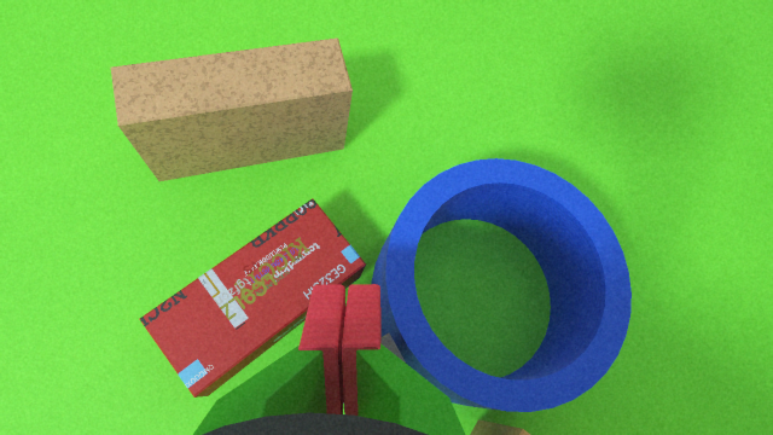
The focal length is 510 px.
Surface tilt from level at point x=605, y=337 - 0°
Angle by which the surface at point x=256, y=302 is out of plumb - 90°
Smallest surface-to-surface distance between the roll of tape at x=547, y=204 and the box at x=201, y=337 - 0.6 cm
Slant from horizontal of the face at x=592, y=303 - 90°
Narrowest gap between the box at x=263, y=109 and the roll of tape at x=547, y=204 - 4.6 cm
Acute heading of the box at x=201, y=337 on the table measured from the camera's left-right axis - 40°
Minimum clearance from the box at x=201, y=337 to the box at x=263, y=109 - 3.2 cm
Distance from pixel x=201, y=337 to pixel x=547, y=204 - 14.7 cm
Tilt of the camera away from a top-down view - 20°
